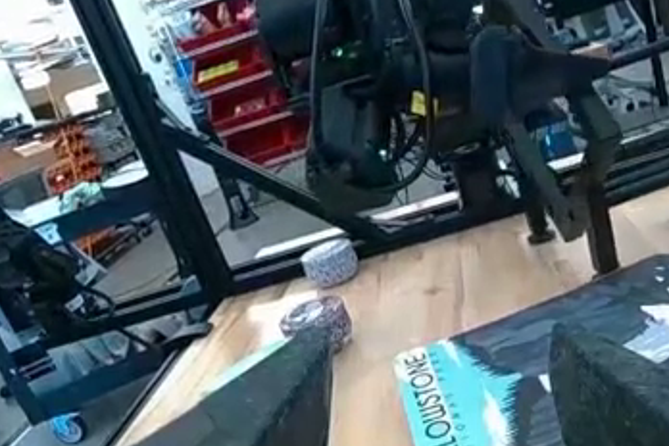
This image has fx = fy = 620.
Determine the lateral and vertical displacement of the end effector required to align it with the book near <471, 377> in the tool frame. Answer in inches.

right by 1.6 in / down by 6.5 in

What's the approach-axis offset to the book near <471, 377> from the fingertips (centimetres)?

~25.2 cm

